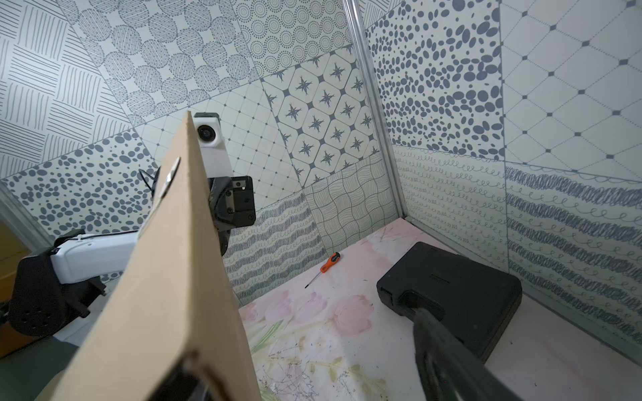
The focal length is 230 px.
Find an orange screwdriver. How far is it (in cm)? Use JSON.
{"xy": [335, 256], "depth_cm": 77.7}
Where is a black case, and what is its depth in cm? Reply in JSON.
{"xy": [469, 294], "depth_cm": 45.2}
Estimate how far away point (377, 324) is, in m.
0.537
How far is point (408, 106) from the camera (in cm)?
63.3
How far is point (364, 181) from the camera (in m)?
0.832
